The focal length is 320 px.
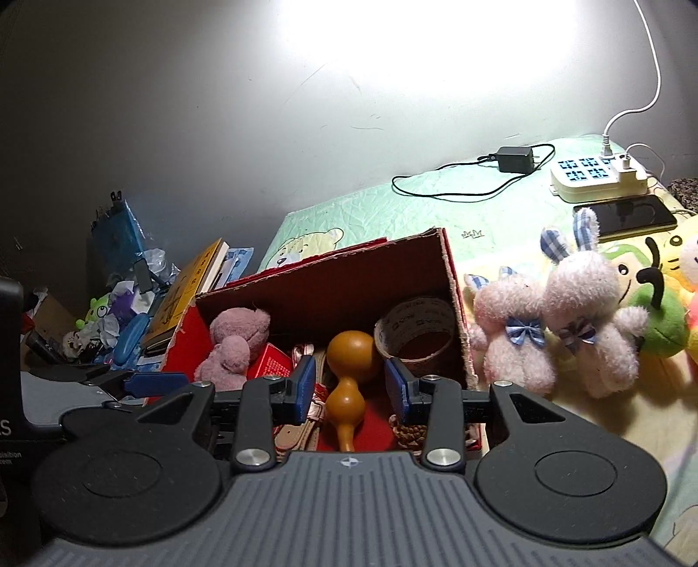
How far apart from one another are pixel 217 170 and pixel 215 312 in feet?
1.543

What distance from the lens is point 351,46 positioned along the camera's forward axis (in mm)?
485

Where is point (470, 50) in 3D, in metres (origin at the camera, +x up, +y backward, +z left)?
(0.428, -0.458, -0.219)

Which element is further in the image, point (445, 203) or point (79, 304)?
point (79, 304)

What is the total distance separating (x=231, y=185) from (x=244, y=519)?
0.773 metres

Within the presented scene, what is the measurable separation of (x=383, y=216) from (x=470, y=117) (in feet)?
0.893

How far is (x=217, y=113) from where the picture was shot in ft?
1.946

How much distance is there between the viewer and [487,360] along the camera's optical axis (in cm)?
26.3

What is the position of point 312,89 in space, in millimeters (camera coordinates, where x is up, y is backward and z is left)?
(376, -550, 76)

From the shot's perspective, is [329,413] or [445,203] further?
[445,203]

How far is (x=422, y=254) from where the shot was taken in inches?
11.26

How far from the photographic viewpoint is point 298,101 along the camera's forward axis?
570 mm

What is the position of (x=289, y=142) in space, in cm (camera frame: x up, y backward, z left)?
(29.6, -63.3, 13.1)

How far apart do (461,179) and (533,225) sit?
20.1 cm

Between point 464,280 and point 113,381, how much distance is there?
35.5 centimetres

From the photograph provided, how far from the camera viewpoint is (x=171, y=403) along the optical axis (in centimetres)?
7.5

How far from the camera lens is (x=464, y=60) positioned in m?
0.475

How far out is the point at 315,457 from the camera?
57 millimetres

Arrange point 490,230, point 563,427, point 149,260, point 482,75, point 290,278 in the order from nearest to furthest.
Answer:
1. point 563,427
2. point 290,278
3. point 490,230
4. point 482,75
5. point 149,260

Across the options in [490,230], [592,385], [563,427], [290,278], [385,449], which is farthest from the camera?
[490,230]

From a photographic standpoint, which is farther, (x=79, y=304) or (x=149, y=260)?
(x=79, y=304)

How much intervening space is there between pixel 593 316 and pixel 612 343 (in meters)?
0.028

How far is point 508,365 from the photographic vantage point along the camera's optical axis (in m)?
0.246
